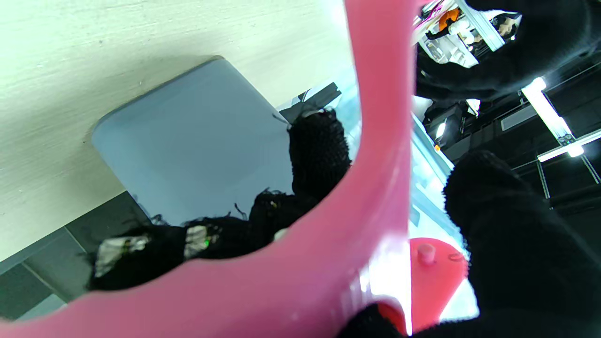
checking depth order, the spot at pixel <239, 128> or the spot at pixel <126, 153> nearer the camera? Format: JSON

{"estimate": "spot at pixel <126, 153>"}

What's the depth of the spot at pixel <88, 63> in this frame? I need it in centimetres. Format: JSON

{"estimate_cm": 15.8}

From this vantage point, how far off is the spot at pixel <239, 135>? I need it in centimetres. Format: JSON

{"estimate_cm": 23.3}

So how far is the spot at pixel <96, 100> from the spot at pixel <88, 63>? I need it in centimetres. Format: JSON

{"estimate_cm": 4.0}

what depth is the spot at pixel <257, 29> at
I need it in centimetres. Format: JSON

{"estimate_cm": 27.1}

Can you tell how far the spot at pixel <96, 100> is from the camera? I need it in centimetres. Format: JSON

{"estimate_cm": 18.9}

